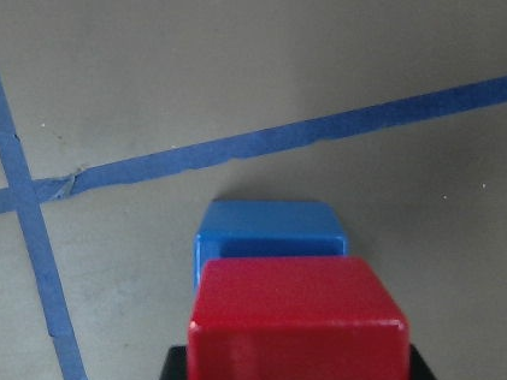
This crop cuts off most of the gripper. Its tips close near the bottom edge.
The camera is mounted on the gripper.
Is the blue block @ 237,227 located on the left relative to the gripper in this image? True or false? True
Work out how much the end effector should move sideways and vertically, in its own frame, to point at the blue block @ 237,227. 1.6 cm left; 3.6 cm up
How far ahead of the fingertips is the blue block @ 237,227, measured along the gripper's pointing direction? 3.1 cm
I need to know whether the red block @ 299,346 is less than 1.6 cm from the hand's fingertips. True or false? False
